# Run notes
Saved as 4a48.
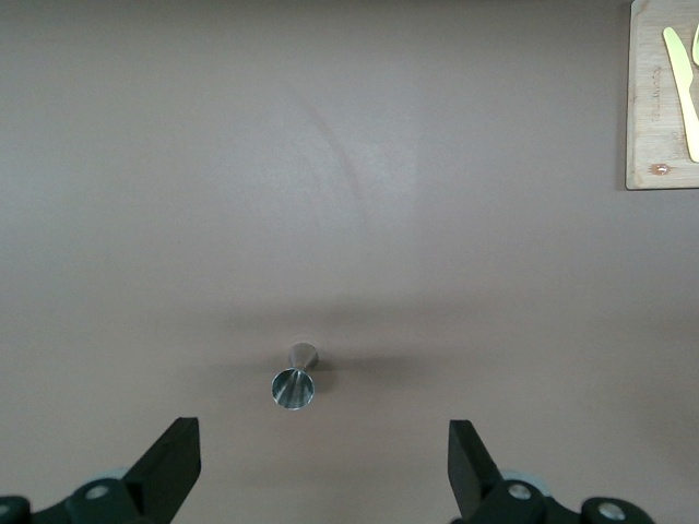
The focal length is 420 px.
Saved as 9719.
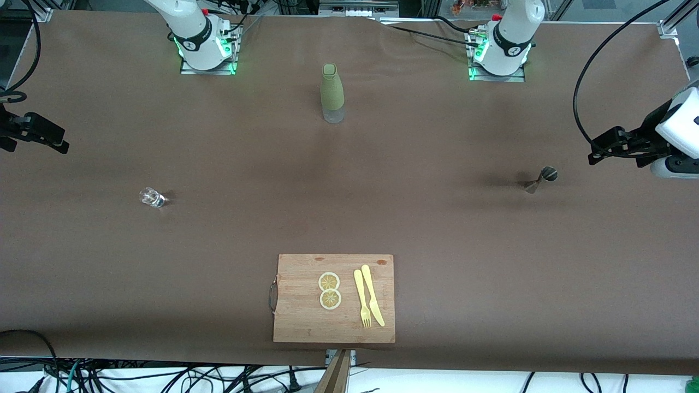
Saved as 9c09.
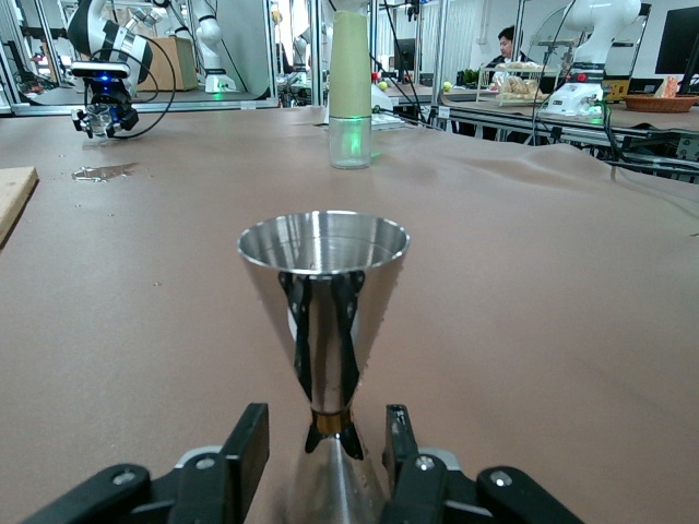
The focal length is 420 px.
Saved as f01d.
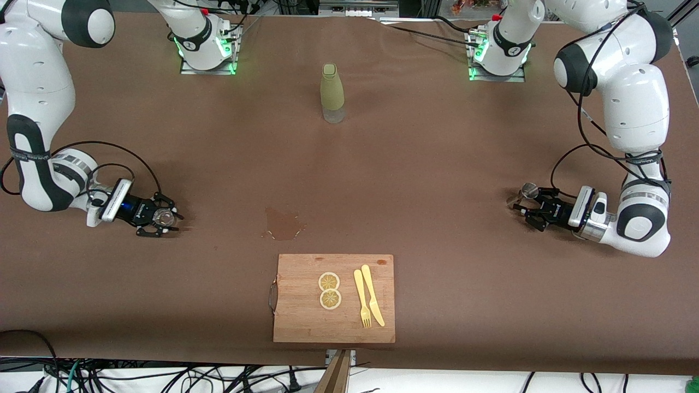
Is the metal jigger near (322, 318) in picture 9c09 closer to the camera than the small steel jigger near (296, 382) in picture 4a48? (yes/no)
yes
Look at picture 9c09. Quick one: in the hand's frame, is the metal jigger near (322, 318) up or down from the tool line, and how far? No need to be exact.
up by 0.05 m
